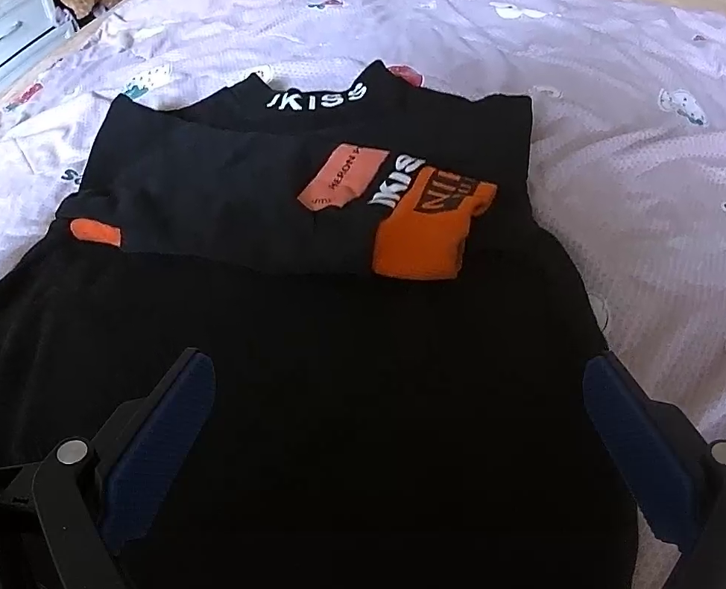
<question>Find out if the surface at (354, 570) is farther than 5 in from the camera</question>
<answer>Yes</answer>
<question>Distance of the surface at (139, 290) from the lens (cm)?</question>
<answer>Approx. 26.8 cm</answer>
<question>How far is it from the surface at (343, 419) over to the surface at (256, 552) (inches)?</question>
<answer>Approx. 2.8 in</answer>
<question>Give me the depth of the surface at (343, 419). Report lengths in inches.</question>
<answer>Approx. 7.8 in</answer>
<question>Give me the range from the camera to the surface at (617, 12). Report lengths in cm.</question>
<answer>Approx. 47.9 cm</answer>
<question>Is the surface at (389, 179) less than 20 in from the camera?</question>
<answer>Yes</answer>
